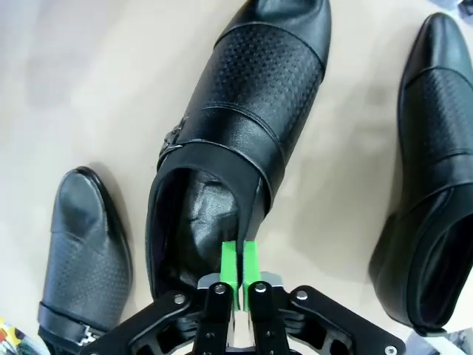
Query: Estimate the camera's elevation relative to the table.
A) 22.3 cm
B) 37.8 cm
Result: A)
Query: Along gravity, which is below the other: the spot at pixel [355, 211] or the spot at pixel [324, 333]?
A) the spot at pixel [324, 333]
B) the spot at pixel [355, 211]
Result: B)
